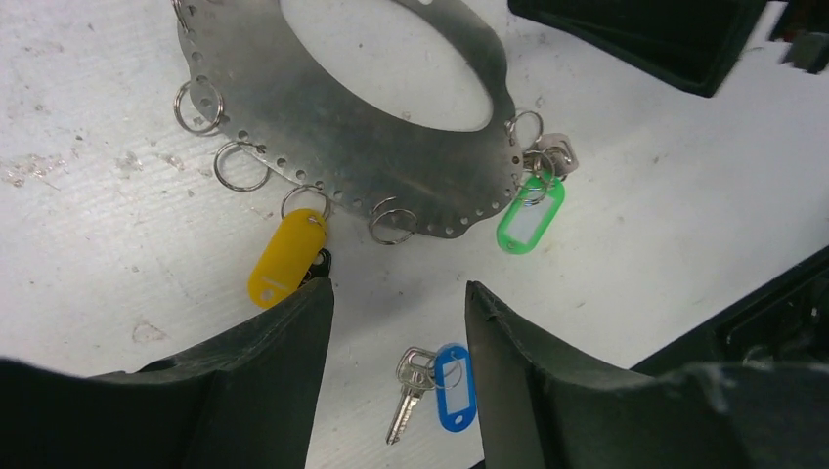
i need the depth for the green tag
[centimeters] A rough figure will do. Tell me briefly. Its depth is about 24 cm.
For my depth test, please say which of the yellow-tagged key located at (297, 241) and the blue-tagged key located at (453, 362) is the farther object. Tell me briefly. The blue-tagged key, I'd say.
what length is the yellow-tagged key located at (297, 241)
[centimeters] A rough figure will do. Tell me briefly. I make the yellow-tagged key located at (297, 241) about 5 cm.
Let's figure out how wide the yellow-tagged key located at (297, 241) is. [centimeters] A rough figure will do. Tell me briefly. Looks like 2 cm.
